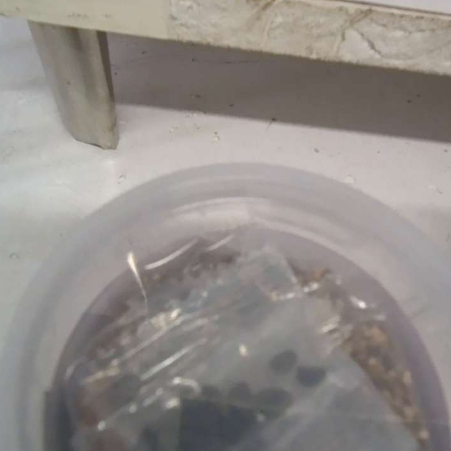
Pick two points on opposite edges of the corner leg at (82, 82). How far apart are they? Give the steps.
Real size ≈ 2.1 cm
Endpoints: (51, 87), (111, 79)
Size in the image = √((111 - 51)² + (87 - 79)²) = 61 px
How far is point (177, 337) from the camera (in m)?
0.063
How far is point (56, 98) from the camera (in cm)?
15.5
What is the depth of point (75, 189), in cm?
15.4
